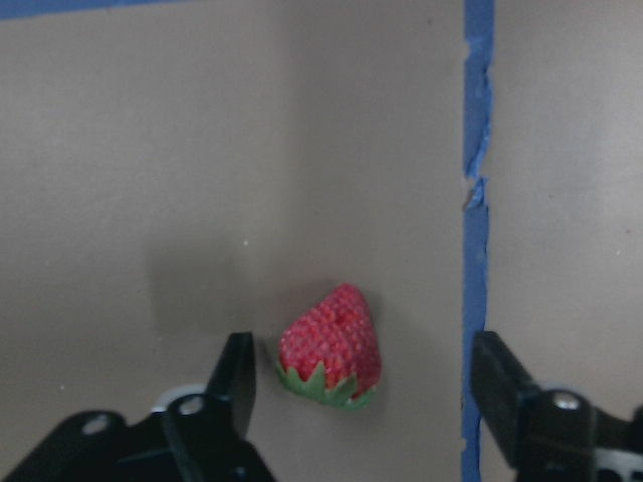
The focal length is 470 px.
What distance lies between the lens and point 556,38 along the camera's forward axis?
14.5 centimetres

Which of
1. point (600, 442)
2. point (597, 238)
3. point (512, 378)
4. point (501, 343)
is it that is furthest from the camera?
point (597, 238)

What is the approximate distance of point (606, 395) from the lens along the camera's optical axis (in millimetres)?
206

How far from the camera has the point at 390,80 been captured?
13.6 centimetres

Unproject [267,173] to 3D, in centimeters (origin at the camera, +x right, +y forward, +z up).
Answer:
(-1.8, 13.5, 1.9)

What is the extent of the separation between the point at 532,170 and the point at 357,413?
0.348 feet

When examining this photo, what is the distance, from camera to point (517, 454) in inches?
4.22

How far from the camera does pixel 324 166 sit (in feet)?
0.456

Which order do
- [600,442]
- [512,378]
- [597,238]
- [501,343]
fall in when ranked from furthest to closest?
[597,238] → [501,343] → [512,378] → [600,442]

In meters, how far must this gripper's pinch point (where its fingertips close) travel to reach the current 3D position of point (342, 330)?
0.029

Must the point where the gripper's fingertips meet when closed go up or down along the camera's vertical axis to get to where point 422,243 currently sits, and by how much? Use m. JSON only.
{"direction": "up", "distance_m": 0.037}

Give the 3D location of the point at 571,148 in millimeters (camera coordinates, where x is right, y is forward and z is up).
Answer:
(82, 159, 31)

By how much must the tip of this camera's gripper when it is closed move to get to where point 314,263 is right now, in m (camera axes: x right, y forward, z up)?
(-0.016, -0.010, 0.031)

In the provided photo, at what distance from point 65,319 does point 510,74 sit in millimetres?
151

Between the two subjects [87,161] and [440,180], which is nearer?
[87,161]

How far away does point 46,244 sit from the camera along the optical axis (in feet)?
0.415

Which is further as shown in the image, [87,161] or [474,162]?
[474,162]

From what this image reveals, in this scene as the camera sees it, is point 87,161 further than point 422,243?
No

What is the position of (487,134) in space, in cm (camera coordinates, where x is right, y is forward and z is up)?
(5.0, 14.9, 3.4)

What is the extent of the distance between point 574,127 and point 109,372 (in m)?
0.169

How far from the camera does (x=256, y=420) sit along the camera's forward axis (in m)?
0.163

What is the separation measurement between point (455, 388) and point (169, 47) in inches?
5.98

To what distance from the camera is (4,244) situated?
4.87 inches

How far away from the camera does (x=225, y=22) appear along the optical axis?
12.0 cm

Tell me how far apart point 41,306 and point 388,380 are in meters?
0.115

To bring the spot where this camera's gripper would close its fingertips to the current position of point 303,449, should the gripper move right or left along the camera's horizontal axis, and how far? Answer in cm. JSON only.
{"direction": "left", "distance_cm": 2.1}
